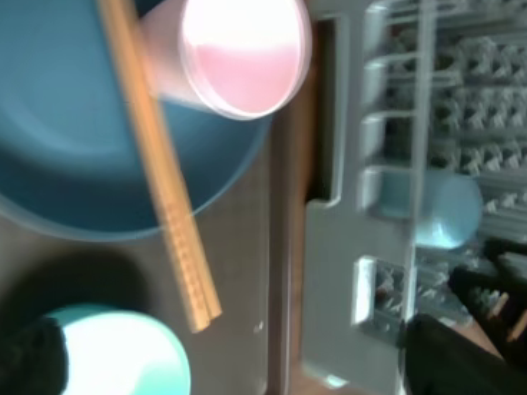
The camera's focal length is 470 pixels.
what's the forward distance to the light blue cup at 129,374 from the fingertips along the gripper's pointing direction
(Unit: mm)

147 mm

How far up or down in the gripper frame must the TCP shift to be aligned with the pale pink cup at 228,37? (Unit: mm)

up by 31 mm

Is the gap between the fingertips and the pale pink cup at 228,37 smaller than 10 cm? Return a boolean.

false

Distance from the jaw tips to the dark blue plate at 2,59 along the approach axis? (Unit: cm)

17.4 cm

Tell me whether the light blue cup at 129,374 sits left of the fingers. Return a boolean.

true

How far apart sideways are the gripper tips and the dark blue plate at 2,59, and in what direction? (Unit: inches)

left by 4.7 in

